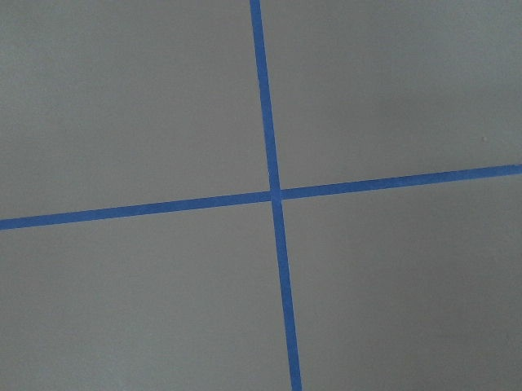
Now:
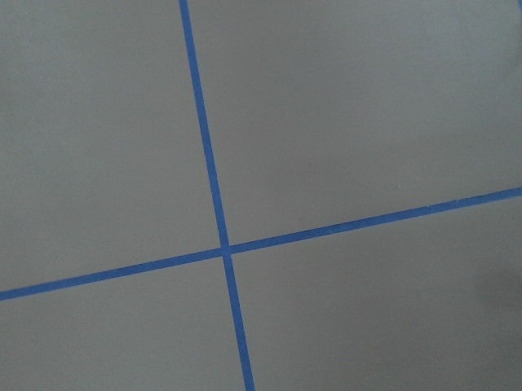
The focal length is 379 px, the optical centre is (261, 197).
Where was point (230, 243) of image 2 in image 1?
[281, 188]
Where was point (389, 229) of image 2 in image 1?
[469, 187]
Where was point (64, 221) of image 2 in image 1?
[88, 144]
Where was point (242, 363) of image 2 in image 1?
[284, 322]
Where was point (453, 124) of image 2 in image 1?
out of view
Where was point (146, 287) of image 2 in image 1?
[181, 228]
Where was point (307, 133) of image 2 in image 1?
[386, 64]
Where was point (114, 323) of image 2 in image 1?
[142, 265]
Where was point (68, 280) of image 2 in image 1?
[90, 212]
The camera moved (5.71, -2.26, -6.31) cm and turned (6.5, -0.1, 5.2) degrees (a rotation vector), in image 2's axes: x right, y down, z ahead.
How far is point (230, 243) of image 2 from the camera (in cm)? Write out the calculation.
Same point in image 1: (281, 188)
Lens distortion: small
With the camera's turn undone = (281, 188) rotated by (-6.5, 0.1, -5.2) degrees = (283, 229)
Disparity in x = 283 - 230 = 53 px
Pixels from centre = 283 - 261 = 22 px
Depth = (focal length × move right - pixels from centre × move ahead) / disparity = (379 × 5.71 - 22 × (-6.31)) / 53 = (2164.09 - (-138.82)) / 53 = 2302.91 / 53 = 43.5 cm
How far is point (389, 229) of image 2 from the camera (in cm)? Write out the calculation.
Same point in image 1: (469, 187)
Lens distortion: small
With the camera's turn undone = (469, 187) rotated by (-6.5, 0.1, -5.2) degrees = (470, 211)
Disparity in x = 470 - 389 = 81 px
Pixels from centre = 470 - 261 = 209 px
Depth = (focal length × move right - pixels from centre × move ahead) / disparity = (379 × 5.71 - 209 × (-6.31)) / 81 = (2164.09 - (-1318.79)) / 81 = 3482.88 / 81 = 43.0 cm
